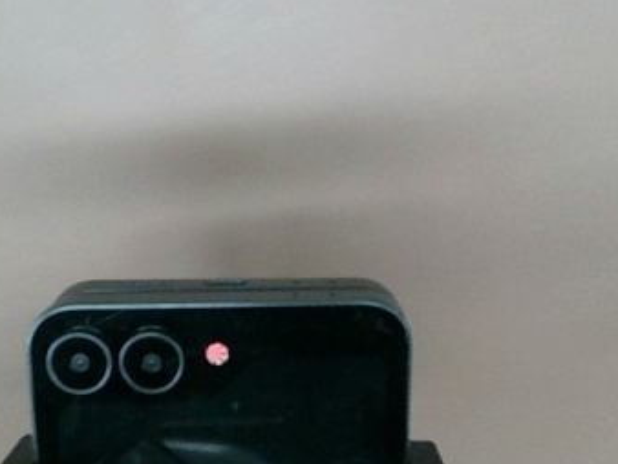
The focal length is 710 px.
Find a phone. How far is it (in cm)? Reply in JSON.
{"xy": [223, 417], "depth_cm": 13.3}
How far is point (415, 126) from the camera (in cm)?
30.7
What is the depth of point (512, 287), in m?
0.326
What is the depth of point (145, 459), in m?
0.133
